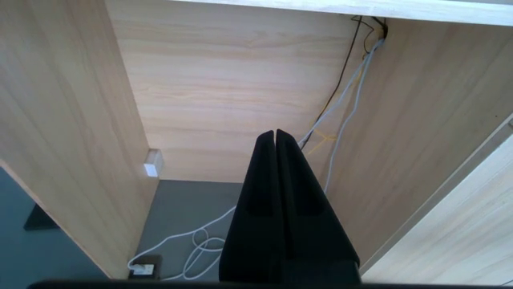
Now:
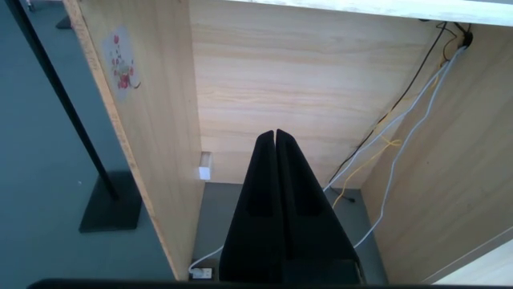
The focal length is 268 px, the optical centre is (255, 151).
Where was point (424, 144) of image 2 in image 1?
[356, 138]
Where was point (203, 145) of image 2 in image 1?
[149, 142]
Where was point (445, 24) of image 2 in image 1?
[361, 17]
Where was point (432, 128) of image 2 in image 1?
[361, 122]
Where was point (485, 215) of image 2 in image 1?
[393, 207]
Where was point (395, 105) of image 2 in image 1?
[331, 100]
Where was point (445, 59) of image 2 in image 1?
[366, 52]
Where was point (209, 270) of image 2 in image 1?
[151, 266]
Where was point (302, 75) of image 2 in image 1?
[231, 70]
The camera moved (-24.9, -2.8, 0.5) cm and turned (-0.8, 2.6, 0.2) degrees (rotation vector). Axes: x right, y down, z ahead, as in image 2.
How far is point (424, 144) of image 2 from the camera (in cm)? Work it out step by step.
Same point in image 1: (356, 138)
Lens distortion: small
Corrected for the turn = (356, 138) rotated by (0.8, -2.6, -0.2) degrees = (342, 134)
Shift in x = 342 − 424 = -82 px
Pixels from centre = 342 − 255 = 87 px
Depth = (focal length × move right − pixels from centre × move ahead) ÷ shift = (268 × (-24.9) − 87 × 0.5) ÷ (-82) = (-6673.2 − 43.5) ÷ (-82) = -6716.7 ÷ (-82) = 81.9 cm
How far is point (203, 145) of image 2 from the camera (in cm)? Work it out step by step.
Same point in image 1: (149, 142)
Lens distortion: small
Corrected for the turn = (149, 142) rotated by (0.8, -2.6, -0.2) degrees = (135, 138)
Shift in x = 135 − 203 = -68 px
Pixels from centre = 135 − 255 = -120 px
Depth = (focal length × move right − pixels from centre × move ahead) ÷ shift = (268 × (-24.9) − (-120) × 0.5) ÷ (-68) = (-6673.2 − (-60)) ÷ (-68) = -6613.2 ÷ (-68) = 97.3 cm
